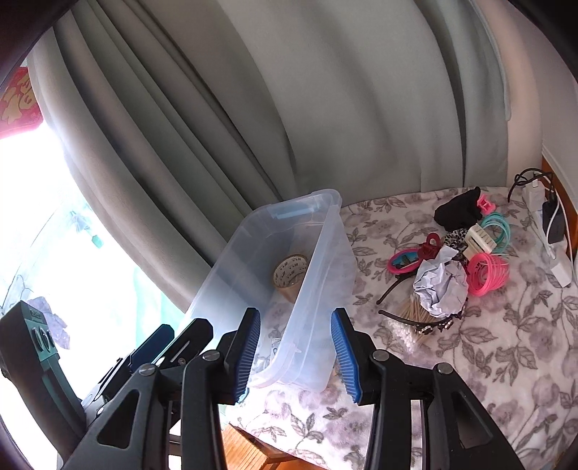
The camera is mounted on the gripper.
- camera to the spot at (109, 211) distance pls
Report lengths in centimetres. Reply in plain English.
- It's about 25 centimeters away.
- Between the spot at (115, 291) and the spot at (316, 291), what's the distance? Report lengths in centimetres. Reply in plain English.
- Somewhere around 134 centimeters.
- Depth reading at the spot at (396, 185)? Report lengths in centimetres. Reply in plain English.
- Maybe 46 centimeters.
